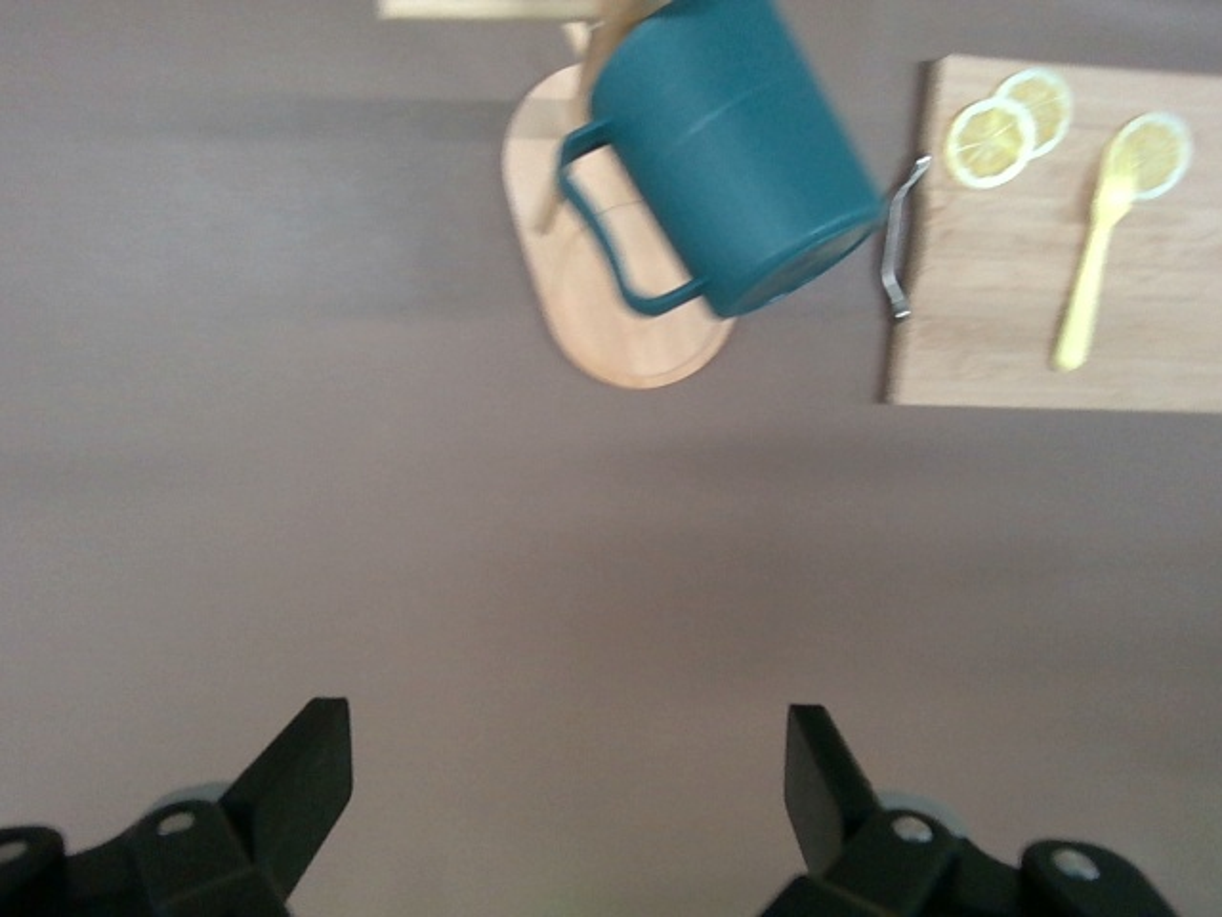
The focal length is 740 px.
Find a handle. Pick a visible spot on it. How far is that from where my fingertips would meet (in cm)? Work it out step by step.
Where the fingertips would meet: pixel (570, 746), depth ≈ 16.4 cm
Handle: pixel (1075, 339), depth ≈ 54.6 cm
Ahead = object depth - fingertip depth = 54.6 - 16.4 = 38.2 cm
Right of the fingertips ≈ 35.2 cm
Down from the fingertips ≈ -15.7 cm
Distance = sqrt(ahead^2 + right^2 + down^2) = sqrt(38.2^2 + 35.2^2 + (-15.7)^2) = 54.3 cm
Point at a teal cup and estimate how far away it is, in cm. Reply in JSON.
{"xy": [711, 109], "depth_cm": 24.7}
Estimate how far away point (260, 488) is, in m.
0.534
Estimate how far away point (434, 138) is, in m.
0.488
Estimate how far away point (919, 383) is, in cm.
54.9
